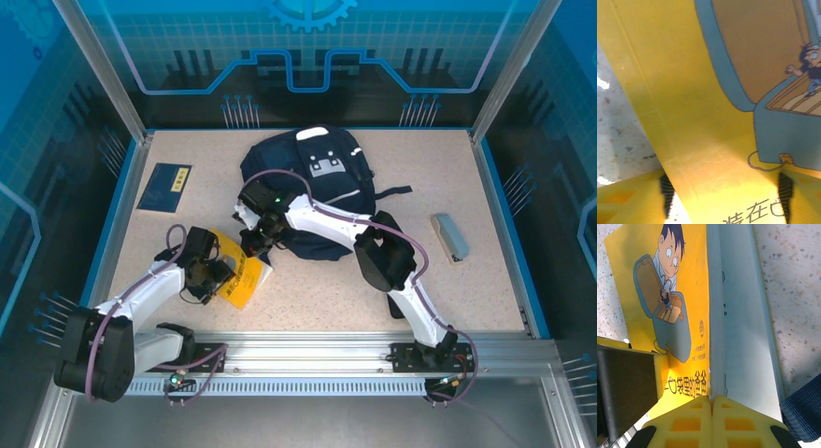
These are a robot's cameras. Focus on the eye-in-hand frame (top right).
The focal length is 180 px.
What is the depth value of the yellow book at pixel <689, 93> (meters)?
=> Looks like 0.072 meters.
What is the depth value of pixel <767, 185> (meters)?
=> Looks like 0.094 meters.
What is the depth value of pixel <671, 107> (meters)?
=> Looks like 0.073 meters.
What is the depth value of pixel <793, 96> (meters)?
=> Looks like 0.075 meters.
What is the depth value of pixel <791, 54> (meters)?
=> Looks like 0.068 meters.
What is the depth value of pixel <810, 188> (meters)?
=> Looks like 0.066 meters.
